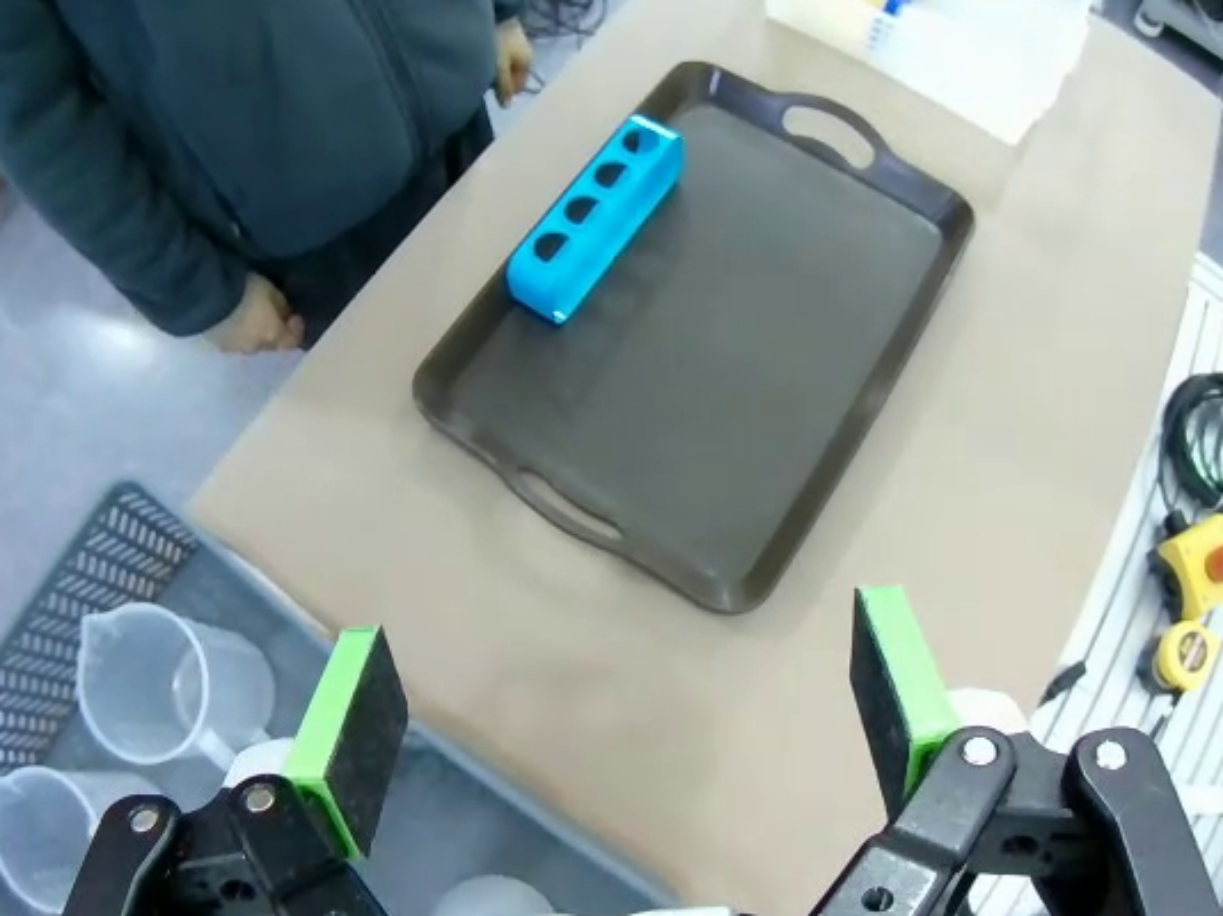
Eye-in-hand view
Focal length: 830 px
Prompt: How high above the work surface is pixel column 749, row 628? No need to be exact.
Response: 0 in

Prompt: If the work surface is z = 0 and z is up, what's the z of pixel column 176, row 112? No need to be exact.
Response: 7 in

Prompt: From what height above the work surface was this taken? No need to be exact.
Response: 22 in

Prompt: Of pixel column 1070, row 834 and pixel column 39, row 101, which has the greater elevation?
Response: Pixel column 1070, row 834

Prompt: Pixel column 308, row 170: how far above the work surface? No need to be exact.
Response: 3 in

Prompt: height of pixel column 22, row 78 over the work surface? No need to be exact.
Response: 10 in

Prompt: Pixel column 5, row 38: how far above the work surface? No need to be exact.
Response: 11 in

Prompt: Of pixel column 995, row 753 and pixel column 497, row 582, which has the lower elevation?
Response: Pixel column 497, row 582

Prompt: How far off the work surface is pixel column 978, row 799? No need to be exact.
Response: 18 in

